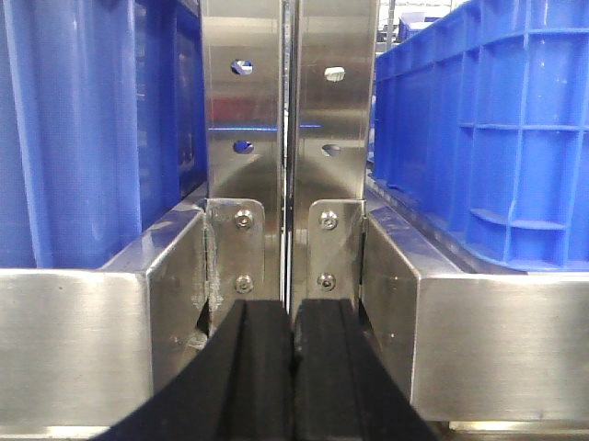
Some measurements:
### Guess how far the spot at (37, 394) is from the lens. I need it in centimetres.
Around 19.2 centimetres.

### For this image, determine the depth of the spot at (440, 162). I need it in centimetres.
Depth: 35.0 centimetres.

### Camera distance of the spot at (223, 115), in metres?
The depth is 0.287 metres.

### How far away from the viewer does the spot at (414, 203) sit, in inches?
I'd estimate 16.1 inches.

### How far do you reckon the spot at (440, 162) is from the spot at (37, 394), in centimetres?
29.6 centimetres

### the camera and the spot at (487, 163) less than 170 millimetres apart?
Nope.

